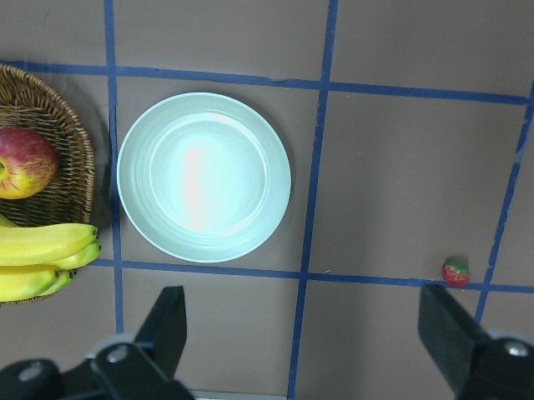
<question>sideways move needed to align with the plate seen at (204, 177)? Measure in mm. Answer in JSON. Use signs: + is right.</question>
<answer>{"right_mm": -100}</answer>
<question>How far is the fingertip position from the strawberry? Measure in mm. Answer in JSON.</question>
<answer>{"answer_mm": 382}</answer>
<question>How far in the gripper's pointing direction does the plate lie beyond the fingertips? Measure in mm. Answer in JSON.</question>
<answer>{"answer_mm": 305}</answer>
